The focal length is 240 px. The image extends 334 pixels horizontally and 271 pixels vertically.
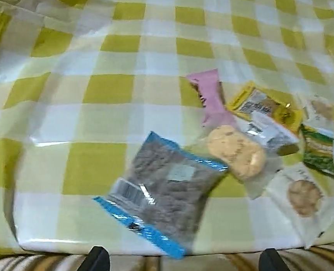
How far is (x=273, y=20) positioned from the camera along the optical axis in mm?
445

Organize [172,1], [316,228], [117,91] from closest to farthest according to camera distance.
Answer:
[316,228], [117,91], [172,1]

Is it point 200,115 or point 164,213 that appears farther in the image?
point 200,115

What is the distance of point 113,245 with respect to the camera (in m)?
0.170

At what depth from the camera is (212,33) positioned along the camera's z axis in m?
0.398

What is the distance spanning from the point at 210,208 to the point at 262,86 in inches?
8.15

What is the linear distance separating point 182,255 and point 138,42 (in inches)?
12.19

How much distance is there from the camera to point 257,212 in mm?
199

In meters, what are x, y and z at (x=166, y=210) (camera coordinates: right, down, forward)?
(-0.001, 0.055, 0.169)

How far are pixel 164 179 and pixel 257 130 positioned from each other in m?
0.110

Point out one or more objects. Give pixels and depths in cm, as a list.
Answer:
- green packet [319,151]: 23.9 cm
- checked tablecloth [109,48]: 33.6 cm
- white cookie sachet [303,196]: 19.7 cm
- cookie pack [235,151]: 21.4 cm
- blue-edged bag [162,186]: 18.0 cm

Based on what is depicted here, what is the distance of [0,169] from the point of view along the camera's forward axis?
19.0 cm

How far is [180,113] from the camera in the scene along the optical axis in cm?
26.3

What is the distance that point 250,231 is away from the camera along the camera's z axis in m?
0.187

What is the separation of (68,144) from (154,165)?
92mm

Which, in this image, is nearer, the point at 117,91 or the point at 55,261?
the point at 55,261

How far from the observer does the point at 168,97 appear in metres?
0.277

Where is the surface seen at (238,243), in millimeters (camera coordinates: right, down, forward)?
(61, 90, 179)
